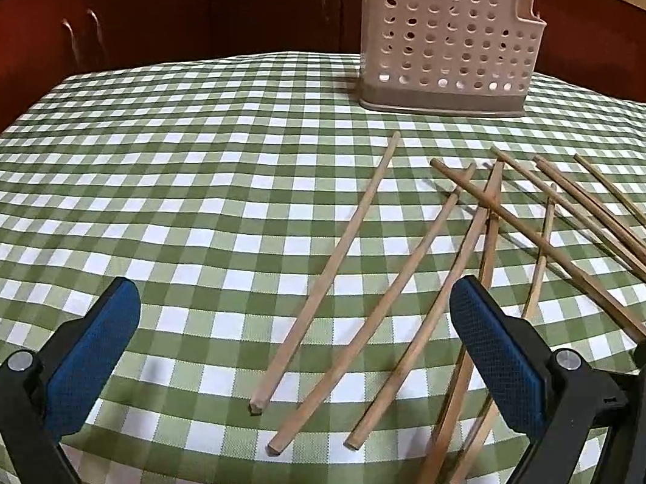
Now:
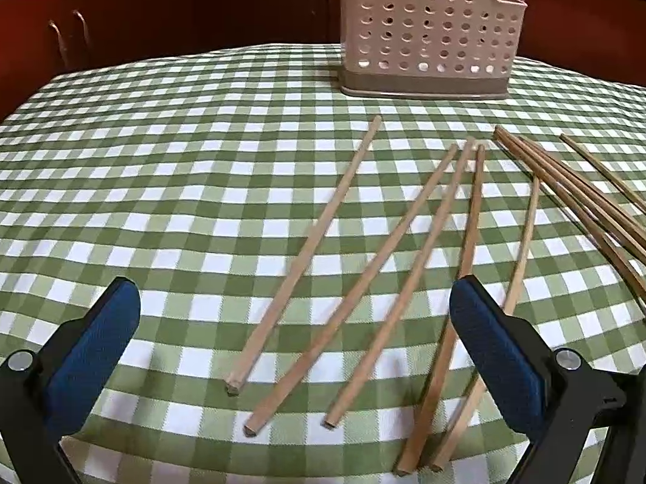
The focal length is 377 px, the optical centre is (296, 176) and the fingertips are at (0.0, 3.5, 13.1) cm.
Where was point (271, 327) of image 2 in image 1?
[295, 346]
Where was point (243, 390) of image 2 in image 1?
[266, 409]
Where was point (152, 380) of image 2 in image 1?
[173, 398]
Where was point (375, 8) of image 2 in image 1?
[397, 22]
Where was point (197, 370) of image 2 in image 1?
[219, 389]
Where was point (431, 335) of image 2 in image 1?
[449, 357]
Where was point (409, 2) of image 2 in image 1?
[432, 18]
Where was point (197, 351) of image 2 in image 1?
[220, 369]
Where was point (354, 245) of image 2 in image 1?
[375, 265]
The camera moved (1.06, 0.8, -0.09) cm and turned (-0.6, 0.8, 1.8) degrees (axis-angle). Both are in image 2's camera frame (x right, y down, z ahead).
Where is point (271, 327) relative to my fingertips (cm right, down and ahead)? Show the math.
In image 1: (295, 346)
Lens distortion: small
Corrected for the turn = (295, 346) rotated by (0.6, -0.8, -1.8) degrees = (295, 341)
Disparity in x = 295 - 271 = 24 px
Pixels from centre = 295 - 296 = -1 px
Depth = (focal length · move right - pixels from centre · move ahead) / disparity = (377 · 1.06 - (-1) · (-0.09)) / 24 = (399.62 - 0.09) / 24 = 399.53 / 24 = 16.6 cm
Right of the camera ≈ -1.2 cm
Down from the camera ≈ 7.1 cm
From the fingertips = (right, down, depth) - fingertips = (-1.2, 7.1, 16.6) - (0.0, 3.5, 13.1) = (-1.2, 3.6, 3.5) cm
Would the fingertips close on that exact spot? no
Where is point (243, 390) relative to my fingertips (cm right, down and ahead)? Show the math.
In image 1: (266, 409)
Lens distortion: too large to triangulate
Estimated depth ≈ 13.9 cm
Right of the camera ≈ -2.2 cm
Down from the camera ≈ 9.0 cm
From the fingertips = (right, down, depth) - fingertips = (-2.2, 9.0, 13.9) - (0.0, 3.5, 13.1) = (-2.2, 5.5, 0.8) cm
Would the fingertips close on that exact spot? no
